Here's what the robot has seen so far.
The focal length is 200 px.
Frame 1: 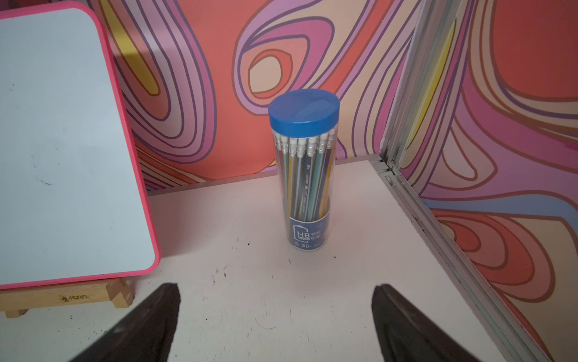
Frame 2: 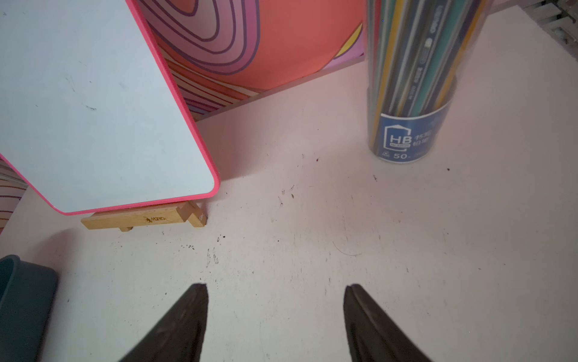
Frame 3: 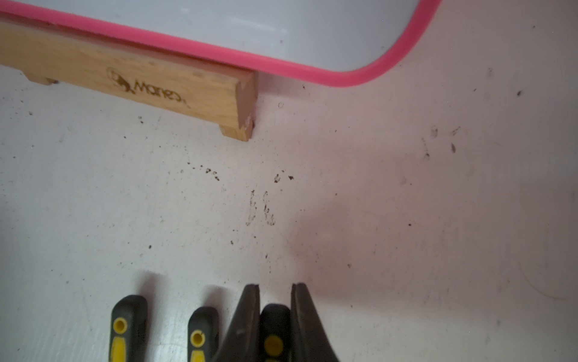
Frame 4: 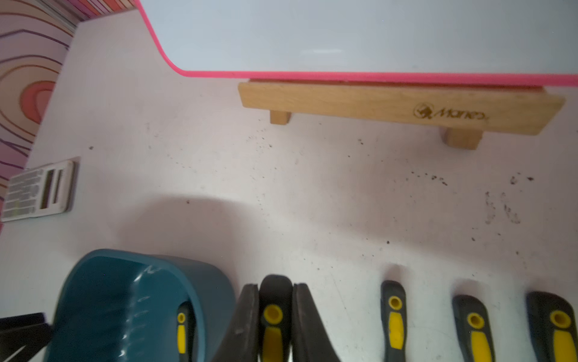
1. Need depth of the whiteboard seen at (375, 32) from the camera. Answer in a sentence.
From the viewpoint of this photo, the whiteboard seen at (375, 32) is 12.4 centimeters away.
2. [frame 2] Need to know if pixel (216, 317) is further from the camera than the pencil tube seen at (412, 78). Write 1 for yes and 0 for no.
1
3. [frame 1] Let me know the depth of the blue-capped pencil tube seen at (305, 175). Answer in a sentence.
The blue-capped pencil tube seen at (305, 175) sits 22.0 centimeters from the camera.
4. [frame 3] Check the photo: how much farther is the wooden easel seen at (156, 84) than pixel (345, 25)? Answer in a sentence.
The front-to-back separation from pixel (345, 25) back to the wooden easel seen at (156, 84) is 2.3 centimeters.
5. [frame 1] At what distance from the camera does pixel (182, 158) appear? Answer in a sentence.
The distance from the camera to pixel (182, 158) is 42.5 centimeters.
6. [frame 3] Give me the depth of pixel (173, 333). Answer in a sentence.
Relative to the camera, pixel (173, 333) sits at a depth of 12.3 centimeters.
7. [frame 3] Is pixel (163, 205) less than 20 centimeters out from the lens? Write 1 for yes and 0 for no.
1
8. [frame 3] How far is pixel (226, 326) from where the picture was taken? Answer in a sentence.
The z-distance from the camera to pixel (226, 326) is 12.2 centimeters.
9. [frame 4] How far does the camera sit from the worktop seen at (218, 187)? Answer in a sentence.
In camera coordinates, the worktop seen at (218, 187) has a depth of 23.3 centimeters.
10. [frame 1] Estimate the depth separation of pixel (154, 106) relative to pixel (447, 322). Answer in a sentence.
Measured from the camera, pixel (154, 106) sits behind pixel (447, 322) by 12.3 centimeters.
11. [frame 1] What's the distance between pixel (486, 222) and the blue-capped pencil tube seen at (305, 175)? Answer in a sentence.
The direct distance between pixel (486, 222) and the blue-capped pencil tube seen at (305, 175) works out to 28.6 centimeters.
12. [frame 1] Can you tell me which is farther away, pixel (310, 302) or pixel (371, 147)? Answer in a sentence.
Of pixel (310, 302) and pixel (371, 147), the camera is farther from pixel (371, 147).
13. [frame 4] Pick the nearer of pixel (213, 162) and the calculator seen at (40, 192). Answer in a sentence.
Out of pixel (213, 162) and the calculator seen at (40, 192), closest to the camera is pixel (213, 162).
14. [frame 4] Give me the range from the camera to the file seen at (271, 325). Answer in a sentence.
Looking through the camera, the file seen at (271, 325) is about 7.7 centimeters away.
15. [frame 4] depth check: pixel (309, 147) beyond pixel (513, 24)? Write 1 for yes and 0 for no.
1
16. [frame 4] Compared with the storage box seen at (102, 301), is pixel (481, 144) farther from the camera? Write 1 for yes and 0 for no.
0
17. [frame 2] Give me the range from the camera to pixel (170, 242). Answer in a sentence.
Pixel (170, 242) appears at a camera distance of 28.9 centimeters.
